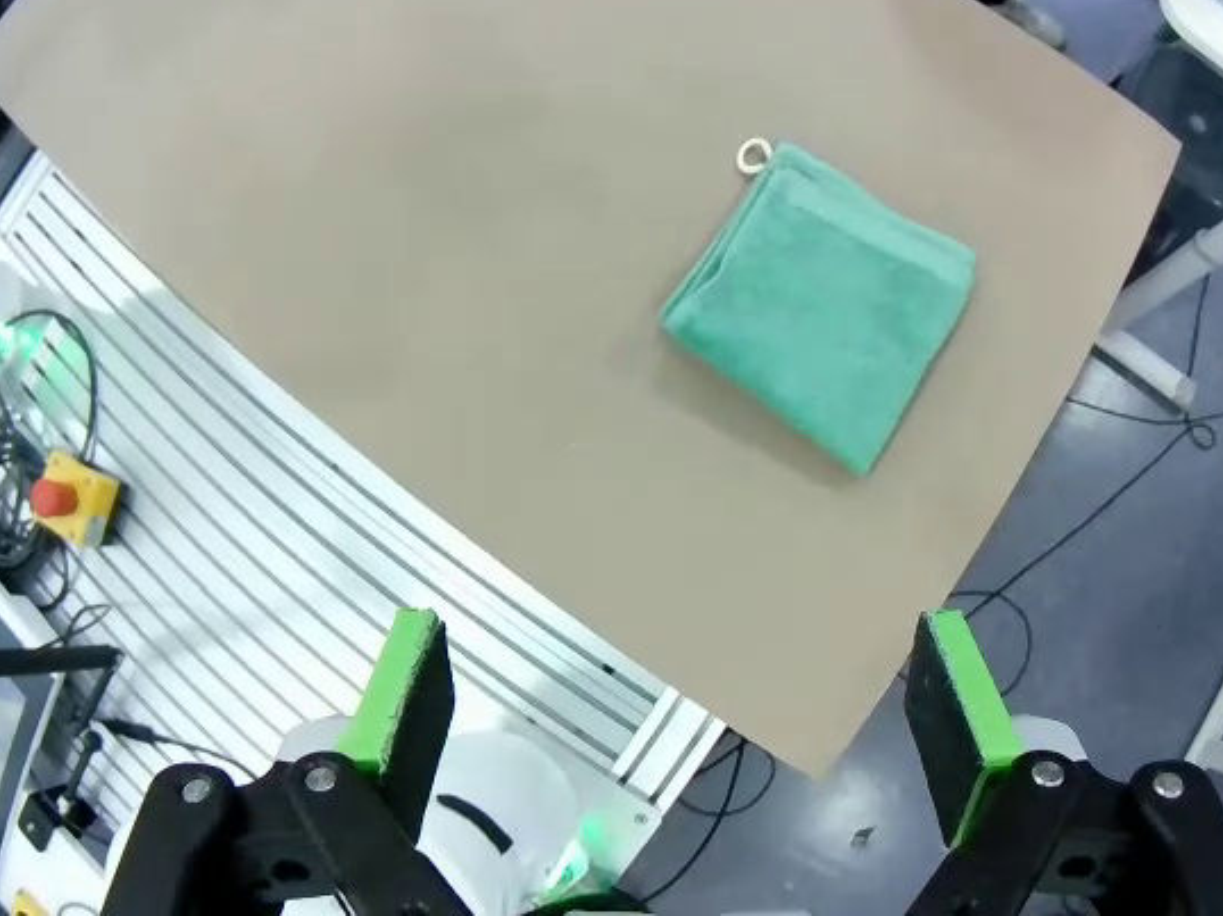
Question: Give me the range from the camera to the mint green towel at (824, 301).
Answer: Maybe 21.8in.

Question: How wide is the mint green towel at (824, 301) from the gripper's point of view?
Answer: Around 6.7in across.

